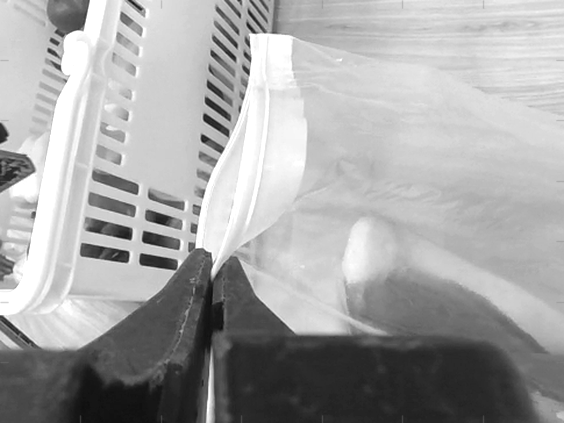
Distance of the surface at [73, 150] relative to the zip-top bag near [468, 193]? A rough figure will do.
About 25 cm.
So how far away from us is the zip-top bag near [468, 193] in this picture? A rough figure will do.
34 cm.
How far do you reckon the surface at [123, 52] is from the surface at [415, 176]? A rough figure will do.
I'd say 20 cm.
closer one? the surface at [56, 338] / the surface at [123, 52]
Closer: the surface at [123, 52]
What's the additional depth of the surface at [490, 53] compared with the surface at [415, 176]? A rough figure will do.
7 cm more distance.
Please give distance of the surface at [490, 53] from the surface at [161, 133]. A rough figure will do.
Just about 26 cm.
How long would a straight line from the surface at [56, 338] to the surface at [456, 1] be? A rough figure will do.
Roughly 57 cm.
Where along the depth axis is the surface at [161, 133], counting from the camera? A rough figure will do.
The depth is 34 cm.
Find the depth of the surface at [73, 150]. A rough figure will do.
I'd estimate 26 cm.
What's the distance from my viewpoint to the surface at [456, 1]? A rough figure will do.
It's roughly 43 cm from the lens.
